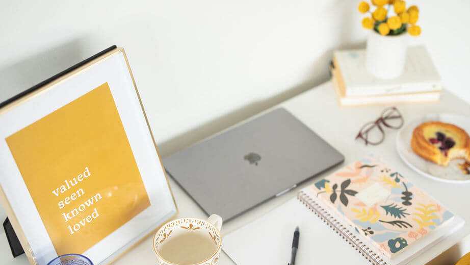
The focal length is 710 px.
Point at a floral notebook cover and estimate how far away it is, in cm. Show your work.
Position in the image: (380, 205)
Endpoints: (322, 178), (437, 227)
Span in the image = √((437 − 322)² + (227 − 178)²) = 125 px
Physical span ≈ 21.2 cm
Depth = focal length × physical span / span in the image = 710 × 21.2 / 125 = 120.4 cm
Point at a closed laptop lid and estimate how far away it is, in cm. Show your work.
Position in the image: (251, 163)
Endpoints: (178, 182), (329, 144)
Span in the image = √((329 − 178)² + (182 − 144)²) = 156 px
Physical span ≈ 28.4 cm
Depth = focal length × physical span / span in the image = 710 × 28.4 / 156 = 129.3 cm
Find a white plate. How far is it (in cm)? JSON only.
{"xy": [453, 171], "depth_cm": 127.8}
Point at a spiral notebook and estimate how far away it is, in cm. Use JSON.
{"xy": [340, 239], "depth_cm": 117.2}
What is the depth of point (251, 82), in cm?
140.7
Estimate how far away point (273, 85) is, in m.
1.46
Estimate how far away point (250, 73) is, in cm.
139.1
